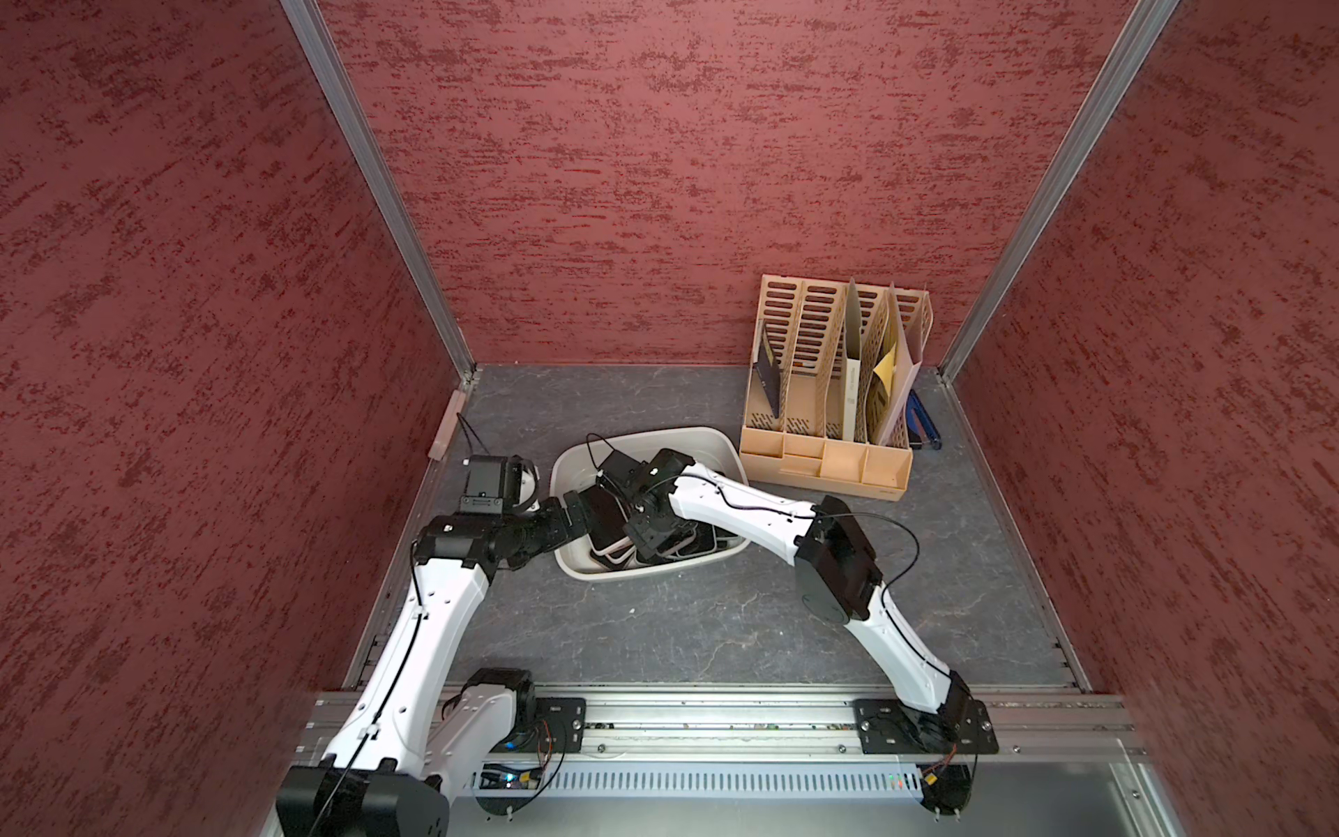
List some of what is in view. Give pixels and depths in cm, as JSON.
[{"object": "dark blue booklet", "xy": [766, 366], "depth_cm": 112.0}]
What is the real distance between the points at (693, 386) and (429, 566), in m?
0.786
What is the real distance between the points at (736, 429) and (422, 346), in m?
0.691
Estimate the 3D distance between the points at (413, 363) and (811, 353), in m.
0.867
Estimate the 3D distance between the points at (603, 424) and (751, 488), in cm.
57.1
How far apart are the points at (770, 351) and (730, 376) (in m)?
0.140
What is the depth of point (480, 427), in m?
1.125
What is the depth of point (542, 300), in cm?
112.3
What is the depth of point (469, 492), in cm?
59.7
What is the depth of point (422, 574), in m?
0.500
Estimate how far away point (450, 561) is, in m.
0.511
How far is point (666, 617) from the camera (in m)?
0.862
